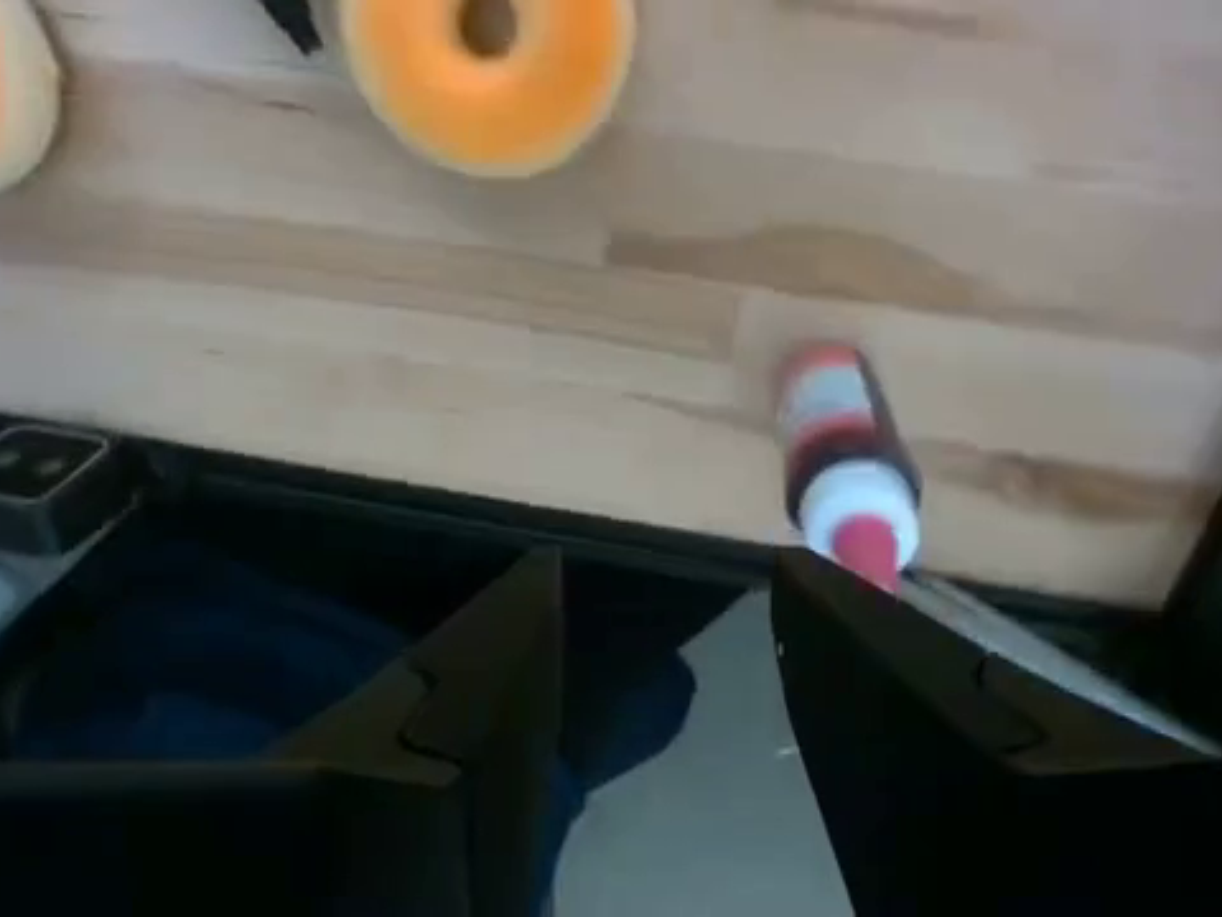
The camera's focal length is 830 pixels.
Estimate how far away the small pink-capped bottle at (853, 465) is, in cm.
21.6
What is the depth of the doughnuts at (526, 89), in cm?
23.8
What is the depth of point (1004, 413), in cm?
29.1
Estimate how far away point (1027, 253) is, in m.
0.26
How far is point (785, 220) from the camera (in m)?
0.27
